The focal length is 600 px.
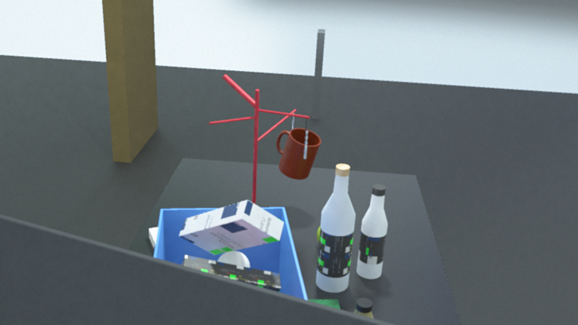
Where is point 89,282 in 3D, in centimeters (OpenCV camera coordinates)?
(-23.2, 13.9, 69.9)

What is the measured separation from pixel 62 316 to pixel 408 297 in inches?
33.86

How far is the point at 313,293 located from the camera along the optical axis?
138.1cm

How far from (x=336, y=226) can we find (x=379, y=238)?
14.1 cm

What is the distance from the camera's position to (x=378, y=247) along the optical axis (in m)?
1.416

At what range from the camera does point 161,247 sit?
1.213 metres

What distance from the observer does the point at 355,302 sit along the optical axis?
1.360 meters

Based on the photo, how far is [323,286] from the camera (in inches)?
54.79

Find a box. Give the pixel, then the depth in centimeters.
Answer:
[232, 228], 108.7 centimeters

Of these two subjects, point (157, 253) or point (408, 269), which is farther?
point (408, 269)

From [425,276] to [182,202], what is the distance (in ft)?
2.382

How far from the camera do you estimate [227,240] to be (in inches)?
45.03

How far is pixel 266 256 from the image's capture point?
133.1cm

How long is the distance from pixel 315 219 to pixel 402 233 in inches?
9.65

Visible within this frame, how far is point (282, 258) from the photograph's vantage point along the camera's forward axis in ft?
4.206

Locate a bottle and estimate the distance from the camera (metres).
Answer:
(373,236), 1.402 metres

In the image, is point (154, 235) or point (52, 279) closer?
point (52, 279)

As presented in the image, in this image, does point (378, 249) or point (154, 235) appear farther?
point (154, 235)

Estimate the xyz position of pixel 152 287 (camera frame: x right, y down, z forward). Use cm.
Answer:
(-15.1, 13.8, 66.4)

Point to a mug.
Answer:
[295,153]
